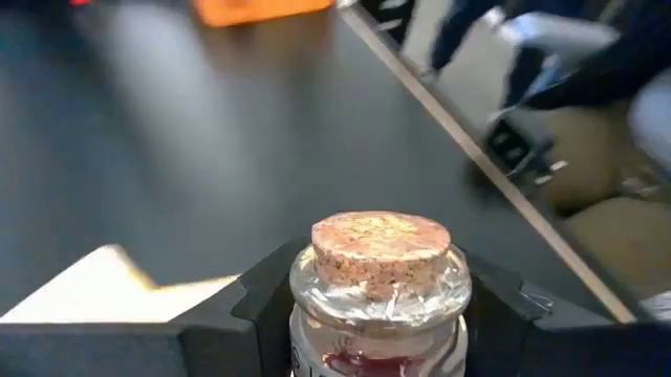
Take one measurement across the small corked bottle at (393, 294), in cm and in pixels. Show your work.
Physical span ≈ 3.6 cm
Endpoints: (294, 294), (470, 294)
Span in pixels = 470 - 294 = 176 px
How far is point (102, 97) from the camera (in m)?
0.316
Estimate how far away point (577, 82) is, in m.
0.769
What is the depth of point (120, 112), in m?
0.309
